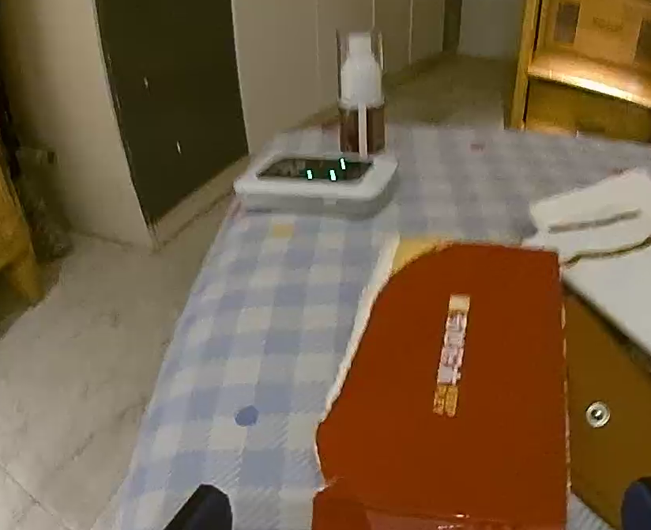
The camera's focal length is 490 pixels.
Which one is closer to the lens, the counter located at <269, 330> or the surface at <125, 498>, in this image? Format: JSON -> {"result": "surface at <125, 498>"}
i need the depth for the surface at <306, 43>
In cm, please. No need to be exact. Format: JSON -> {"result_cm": 137}
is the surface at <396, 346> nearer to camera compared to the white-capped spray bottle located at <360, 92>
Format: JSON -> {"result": true}
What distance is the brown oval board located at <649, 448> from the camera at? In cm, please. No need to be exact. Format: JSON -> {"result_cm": 13}
